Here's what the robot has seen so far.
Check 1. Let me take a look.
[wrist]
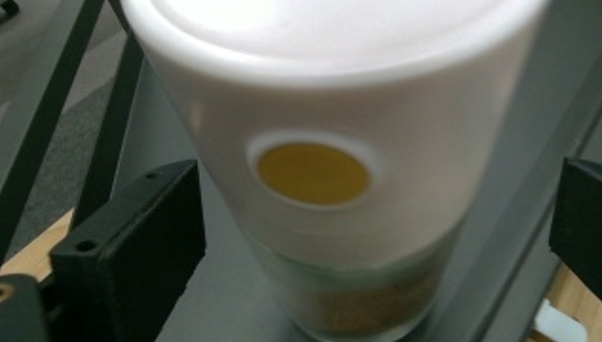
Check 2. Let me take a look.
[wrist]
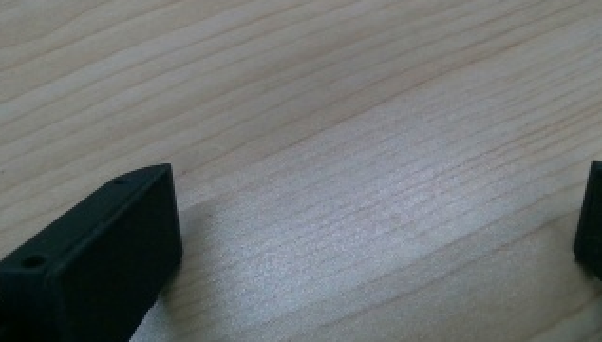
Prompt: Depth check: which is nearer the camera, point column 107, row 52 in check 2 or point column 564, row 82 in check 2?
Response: Pretty sure it's point column 564, row 82 in check 2.

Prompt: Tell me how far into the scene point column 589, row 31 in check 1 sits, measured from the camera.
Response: It's about 26.4 centimeters away.

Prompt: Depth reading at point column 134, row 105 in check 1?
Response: It's 27.6 centimeters away.

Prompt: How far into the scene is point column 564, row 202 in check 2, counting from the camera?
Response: Point column 564, row 202 in check 2 sits about 11.5 centimeters away.

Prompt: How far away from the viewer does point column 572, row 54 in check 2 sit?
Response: Depth: 13.5 centimeters.

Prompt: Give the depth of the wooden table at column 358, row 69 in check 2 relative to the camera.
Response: That's 13.9 centimeters.

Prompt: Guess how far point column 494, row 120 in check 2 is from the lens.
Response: Roughly 12.8 centimeters from the viewpoint.

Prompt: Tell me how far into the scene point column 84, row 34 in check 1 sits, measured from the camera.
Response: Looks like 23.7 centimeters.

